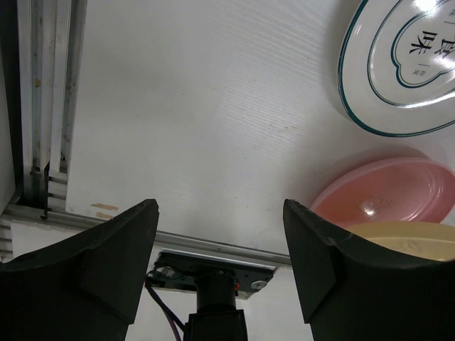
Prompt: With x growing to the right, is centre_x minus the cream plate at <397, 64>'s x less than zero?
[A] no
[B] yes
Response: B

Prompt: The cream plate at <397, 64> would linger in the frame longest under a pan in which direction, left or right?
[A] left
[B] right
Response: B

